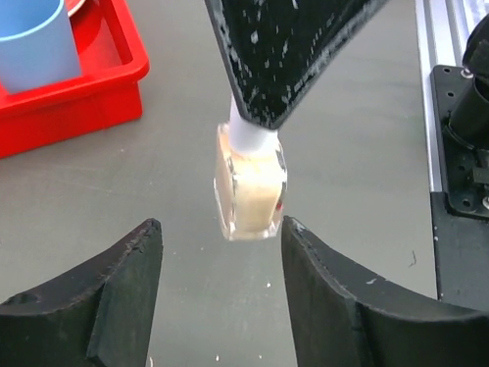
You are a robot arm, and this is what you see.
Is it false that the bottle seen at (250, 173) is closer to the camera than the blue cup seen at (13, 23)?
no
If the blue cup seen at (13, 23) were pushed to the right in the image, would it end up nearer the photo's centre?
yes
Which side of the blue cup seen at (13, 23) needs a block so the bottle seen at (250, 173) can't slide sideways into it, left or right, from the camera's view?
right
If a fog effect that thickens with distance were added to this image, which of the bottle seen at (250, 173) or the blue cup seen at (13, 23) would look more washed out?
the blue cup
